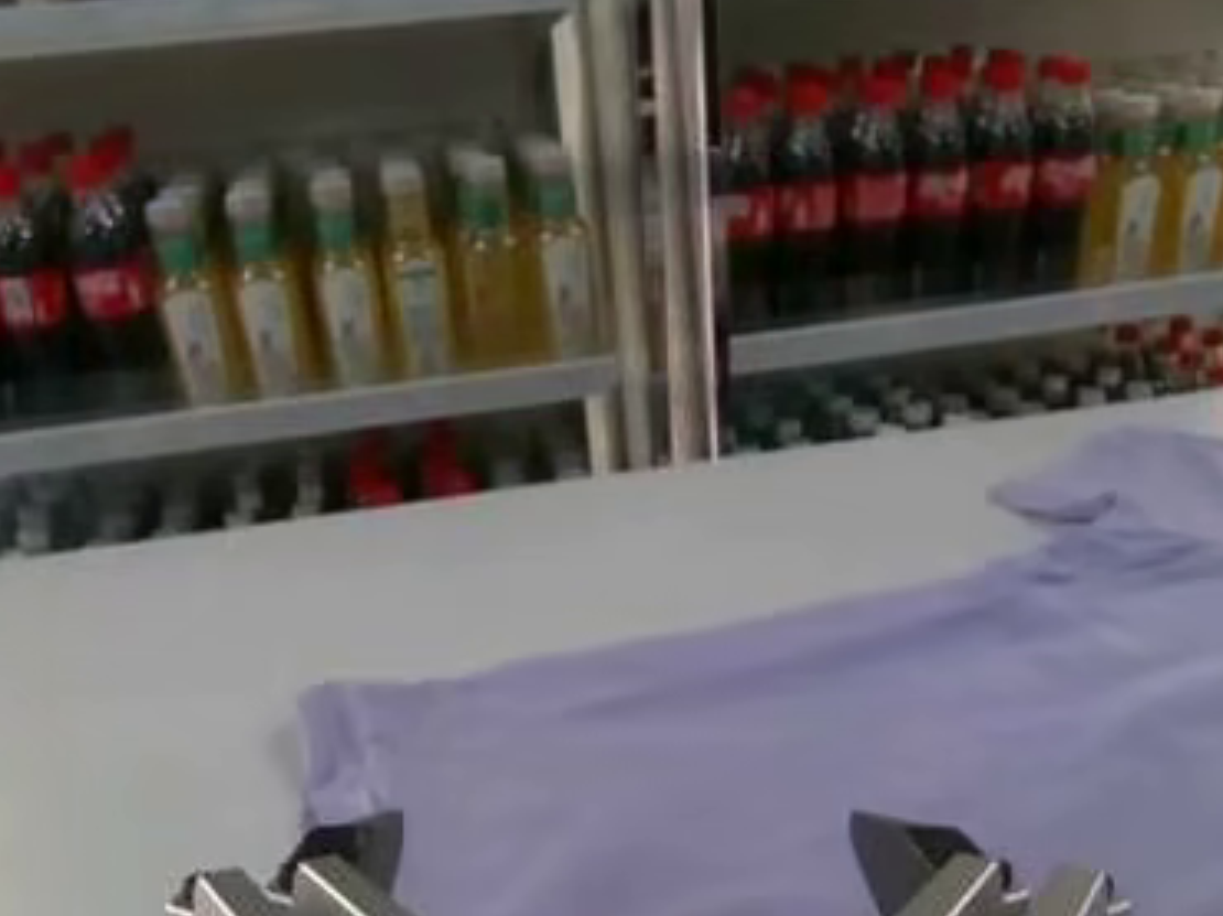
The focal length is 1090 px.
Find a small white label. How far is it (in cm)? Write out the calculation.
Pixel: (266, 299)
Edge pixels: (258, 278), (283, 395)
Size in the image = sqrt((283 - 258)^2 + (395 - 278)^2) = 120 px
Physical size: about 11.1 cm
Depth = focal length * physical size / size in the image = 1090 * 11.1 / 120 = 100.8 cm
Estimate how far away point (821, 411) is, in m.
1.317
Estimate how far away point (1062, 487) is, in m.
0.528
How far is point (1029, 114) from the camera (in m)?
1.108
